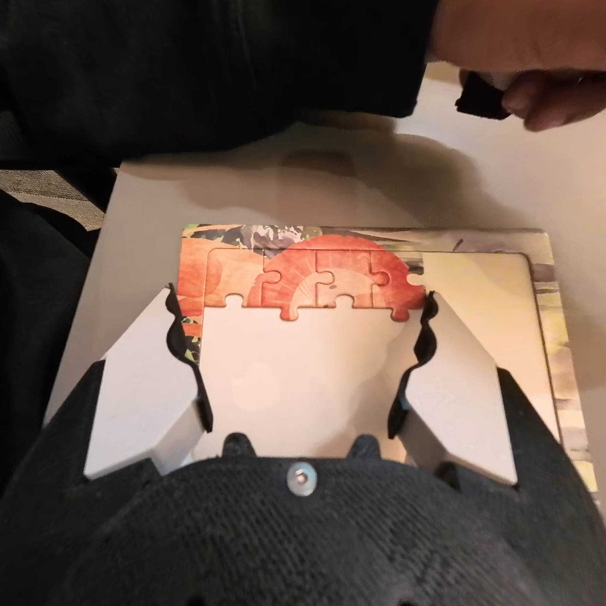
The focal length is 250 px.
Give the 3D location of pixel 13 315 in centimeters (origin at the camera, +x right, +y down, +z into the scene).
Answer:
(-15.5, 0.7, 13.6)

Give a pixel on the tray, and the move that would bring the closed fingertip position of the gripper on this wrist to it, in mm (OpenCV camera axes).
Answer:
(541, 295), offset (137, 10, -6)

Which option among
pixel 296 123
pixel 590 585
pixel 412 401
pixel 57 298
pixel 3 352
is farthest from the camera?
pixel 296 123

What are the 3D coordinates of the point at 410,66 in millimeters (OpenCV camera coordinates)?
(45, -98, 106)

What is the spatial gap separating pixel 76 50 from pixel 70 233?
0.473 feet

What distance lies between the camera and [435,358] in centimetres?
8.2

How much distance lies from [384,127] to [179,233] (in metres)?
0.149

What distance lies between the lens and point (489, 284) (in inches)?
5.81

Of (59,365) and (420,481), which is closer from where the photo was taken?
(420,481)

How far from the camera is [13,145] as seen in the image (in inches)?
7.77

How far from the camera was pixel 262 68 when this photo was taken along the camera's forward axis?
12.1cm

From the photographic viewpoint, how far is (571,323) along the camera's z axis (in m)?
0.143

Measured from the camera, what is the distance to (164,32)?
118 mm

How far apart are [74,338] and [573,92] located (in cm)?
25.7

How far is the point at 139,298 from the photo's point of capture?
143 millimetres

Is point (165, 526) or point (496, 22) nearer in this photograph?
point (165, 526)

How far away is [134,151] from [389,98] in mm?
150

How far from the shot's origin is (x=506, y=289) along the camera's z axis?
5.78 inches
